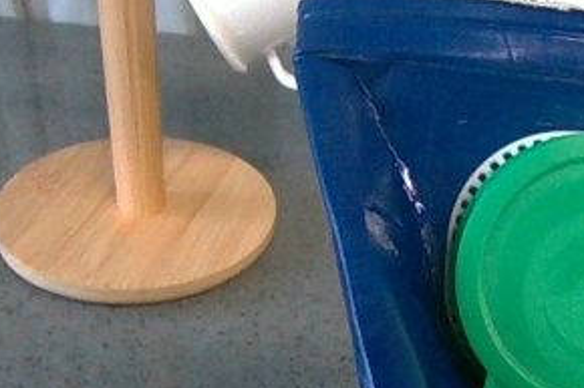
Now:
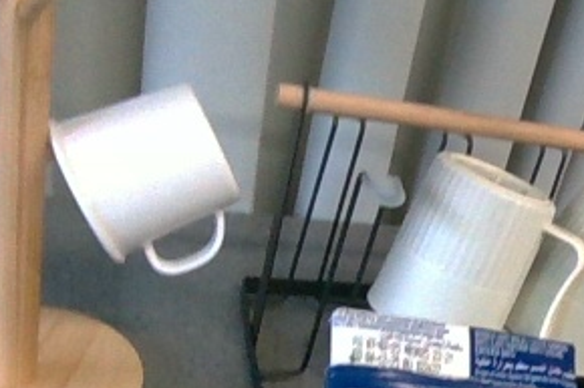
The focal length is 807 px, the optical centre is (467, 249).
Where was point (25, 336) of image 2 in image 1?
[147, 155]
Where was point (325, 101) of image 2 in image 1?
out of view
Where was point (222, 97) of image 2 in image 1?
out of view
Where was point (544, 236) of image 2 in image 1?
out of view
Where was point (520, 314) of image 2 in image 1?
out of view
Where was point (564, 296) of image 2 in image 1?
out of view
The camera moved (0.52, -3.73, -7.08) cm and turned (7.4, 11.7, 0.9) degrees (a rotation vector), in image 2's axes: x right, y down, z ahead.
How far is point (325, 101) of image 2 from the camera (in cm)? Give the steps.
Same point in image 1: out of view, so can't triangulate
Depth by eye ≈ 43.3 cm
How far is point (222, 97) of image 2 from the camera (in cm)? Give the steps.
Same point in image 1: out of view, so can't triangulate
Depth by eye ≈ 59.3 cm
